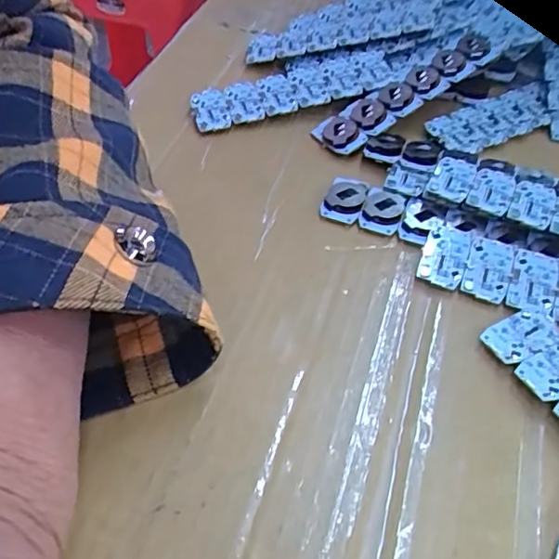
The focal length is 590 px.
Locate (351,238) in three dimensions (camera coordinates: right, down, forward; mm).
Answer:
(32, -18, 265)

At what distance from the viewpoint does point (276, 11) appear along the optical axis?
15.48 inches

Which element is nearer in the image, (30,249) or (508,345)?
(30,249)

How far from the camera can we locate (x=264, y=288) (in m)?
0.24

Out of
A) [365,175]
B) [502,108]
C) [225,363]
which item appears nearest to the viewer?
[225,363]

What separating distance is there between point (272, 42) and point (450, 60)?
107 millimetres

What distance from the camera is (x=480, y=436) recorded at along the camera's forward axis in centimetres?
20.3

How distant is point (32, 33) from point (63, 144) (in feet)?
0.19

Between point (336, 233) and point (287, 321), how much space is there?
0.06 metres

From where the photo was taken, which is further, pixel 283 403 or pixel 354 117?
pixel 354 117

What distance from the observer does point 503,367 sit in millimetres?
219

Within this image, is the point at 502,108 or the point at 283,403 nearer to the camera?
the point at 283,403

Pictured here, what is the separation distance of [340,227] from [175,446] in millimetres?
122

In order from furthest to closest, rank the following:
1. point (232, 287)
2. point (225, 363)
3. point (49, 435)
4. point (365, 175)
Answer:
point (365, 175)
point (232, 287)
point (225, 363)
point (49, 435)

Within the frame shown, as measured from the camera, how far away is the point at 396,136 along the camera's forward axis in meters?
0.30

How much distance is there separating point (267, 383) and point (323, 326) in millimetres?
34

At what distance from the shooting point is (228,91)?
1.044ft

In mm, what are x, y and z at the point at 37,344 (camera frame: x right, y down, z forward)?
(-65, 17, 159)

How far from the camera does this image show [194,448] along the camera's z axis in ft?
0.65

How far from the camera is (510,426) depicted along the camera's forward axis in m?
0.21

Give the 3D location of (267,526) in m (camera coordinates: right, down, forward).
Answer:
(-0.004, 0.075, 0.181)

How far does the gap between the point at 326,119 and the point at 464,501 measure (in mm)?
201

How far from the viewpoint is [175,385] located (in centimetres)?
20.9
